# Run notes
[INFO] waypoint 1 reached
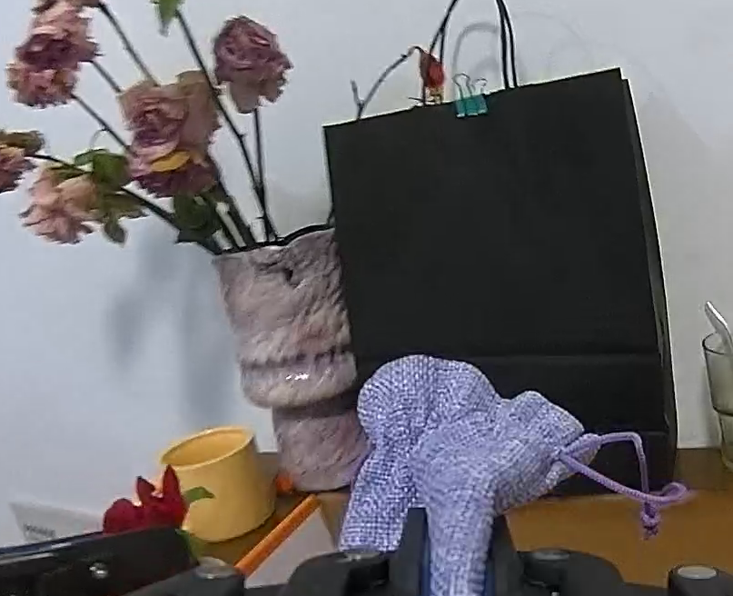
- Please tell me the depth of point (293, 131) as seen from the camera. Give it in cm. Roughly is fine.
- 69 cm.
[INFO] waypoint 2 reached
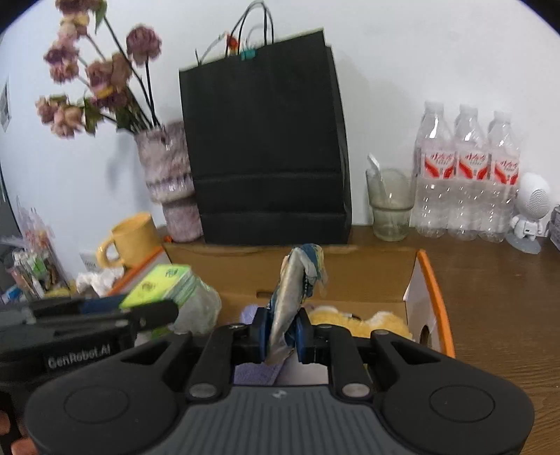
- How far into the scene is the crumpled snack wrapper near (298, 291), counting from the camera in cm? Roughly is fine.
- 12 cm.
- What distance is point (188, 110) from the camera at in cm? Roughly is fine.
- 36 cm.
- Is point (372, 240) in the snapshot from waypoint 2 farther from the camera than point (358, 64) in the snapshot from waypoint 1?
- No.
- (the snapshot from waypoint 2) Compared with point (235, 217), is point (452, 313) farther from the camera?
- No.
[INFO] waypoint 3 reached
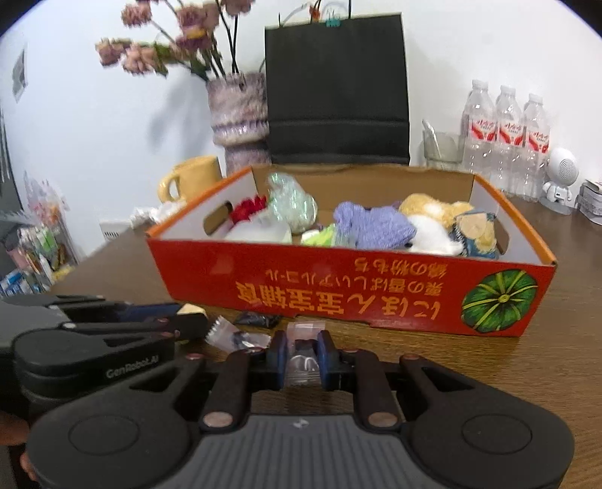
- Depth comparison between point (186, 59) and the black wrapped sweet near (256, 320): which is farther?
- Point (186, 59).
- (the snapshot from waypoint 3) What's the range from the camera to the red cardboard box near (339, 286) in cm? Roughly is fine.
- 19 cm.
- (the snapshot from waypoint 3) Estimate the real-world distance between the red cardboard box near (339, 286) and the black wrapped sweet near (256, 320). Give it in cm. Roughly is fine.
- 7 cm.
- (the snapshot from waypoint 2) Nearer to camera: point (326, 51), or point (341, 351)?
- Point (341, 351).
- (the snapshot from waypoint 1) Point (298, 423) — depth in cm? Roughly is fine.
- 63 cm.
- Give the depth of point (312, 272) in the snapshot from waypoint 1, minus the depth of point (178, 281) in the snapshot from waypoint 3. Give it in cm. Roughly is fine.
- 36 cm.
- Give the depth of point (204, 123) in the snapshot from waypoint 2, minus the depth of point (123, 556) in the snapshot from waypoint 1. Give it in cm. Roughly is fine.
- 21 cm.
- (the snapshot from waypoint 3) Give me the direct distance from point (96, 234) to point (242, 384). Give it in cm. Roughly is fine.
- 146 cm.
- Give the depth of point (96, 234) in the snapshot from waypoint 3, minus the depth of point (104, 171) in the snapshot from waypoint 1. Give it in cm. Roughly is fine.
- 50 cm.
